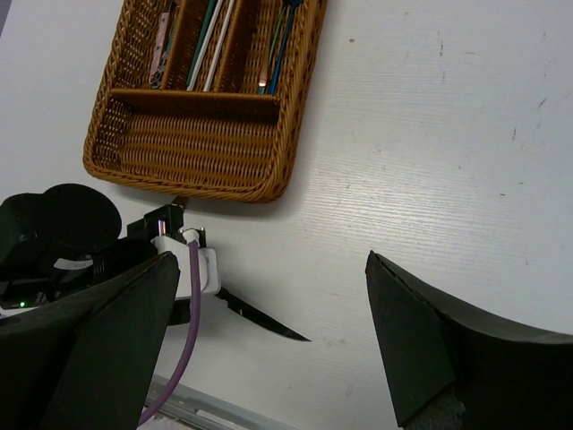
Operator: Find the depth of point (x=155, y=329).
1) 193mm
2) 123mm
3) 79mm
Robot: 2
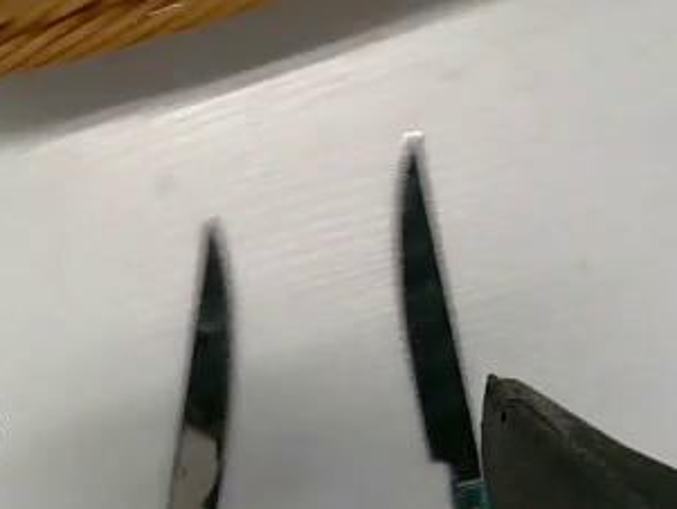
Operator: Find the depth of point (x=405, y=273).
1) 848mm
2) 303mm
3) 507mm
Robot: 2
